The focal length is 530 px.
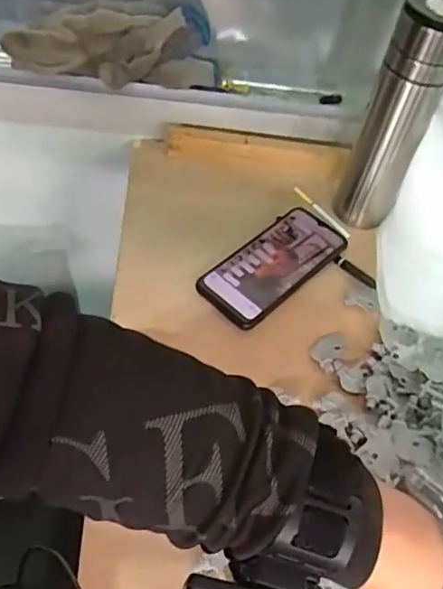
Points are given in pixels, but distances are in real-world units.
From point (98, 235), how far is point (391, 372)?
49.9 centimetres

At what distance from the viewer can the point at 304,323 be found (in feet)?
1.724

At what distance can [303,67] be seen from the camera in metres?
0.634

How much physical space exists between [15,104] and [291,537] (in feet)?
1.845

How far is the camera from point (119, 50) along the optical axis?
22.85 inches

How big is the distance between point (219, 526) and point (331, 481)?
5.3 centimetres

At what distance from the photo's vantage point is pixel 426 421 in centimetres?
44.8

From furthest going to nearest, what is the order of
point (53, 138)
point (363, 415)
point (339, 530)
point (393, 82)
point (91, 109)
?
point (53, 138) → point (91, 109) → point (393, 82) → point (363, 415) → point (339, 530)

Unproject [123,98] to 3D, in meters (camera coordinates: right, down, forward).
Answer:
(-0.104, -0.209, 0.590)

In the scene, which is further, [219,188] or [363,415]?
[219,188]

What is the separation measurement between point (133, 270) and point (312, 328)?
0.630 feet

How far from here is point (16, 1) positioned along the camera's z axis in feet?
1.899

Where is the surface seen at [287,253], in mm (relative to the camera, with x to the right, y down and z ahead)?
(71, -44, 568)

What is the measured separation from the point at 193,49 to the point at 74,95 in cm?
13.8

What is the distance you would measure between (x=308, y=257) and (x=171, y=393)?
0.360 meters

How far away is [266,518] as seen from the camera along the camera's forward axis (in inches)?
8.63

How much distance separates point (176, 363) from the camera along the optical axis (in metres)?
0.240

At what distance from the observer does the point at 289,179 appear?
25.79 inches

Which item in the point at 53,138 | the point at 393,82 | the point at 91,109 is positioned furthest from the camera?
the point at 53,138

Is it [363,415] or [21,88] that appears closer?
[363,415]

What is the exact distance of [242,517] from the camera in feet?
0.727

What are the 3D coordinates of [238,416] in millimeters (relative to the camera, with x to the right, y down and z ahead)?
(7, 53, 228)

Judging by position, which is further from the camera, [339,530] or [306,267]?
[306,267]
